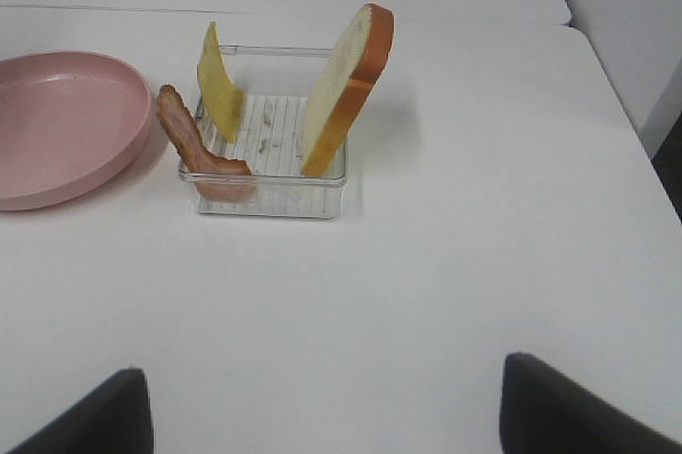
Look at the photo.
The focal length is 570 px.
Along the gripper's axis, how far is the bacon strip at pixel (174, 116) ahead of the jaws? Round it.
14 in
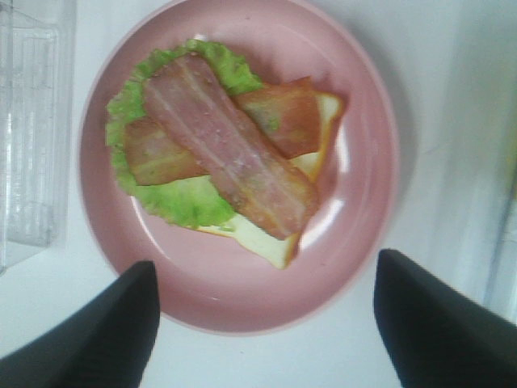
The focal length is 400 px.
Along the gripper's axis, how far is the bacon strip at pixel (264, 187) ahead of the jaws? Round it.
5 in
